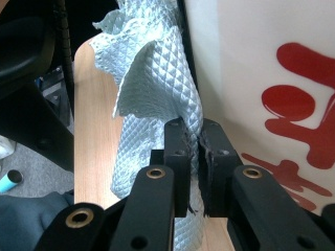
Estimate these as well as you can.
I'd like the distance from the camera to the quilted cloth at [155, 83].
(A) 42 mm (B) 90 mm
(B)
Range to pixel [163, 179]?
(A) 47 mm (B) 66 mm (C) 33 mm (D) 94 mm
(B)
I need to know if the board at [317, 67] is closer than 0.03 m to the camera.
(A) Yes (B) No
(B)
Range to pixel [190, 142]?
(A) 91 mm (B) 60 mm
(A)
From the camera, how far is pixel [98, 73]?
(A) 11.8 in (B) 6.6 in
(A)
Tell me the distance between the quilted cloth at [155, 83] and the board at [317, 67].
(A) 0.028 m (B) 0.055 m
(B)
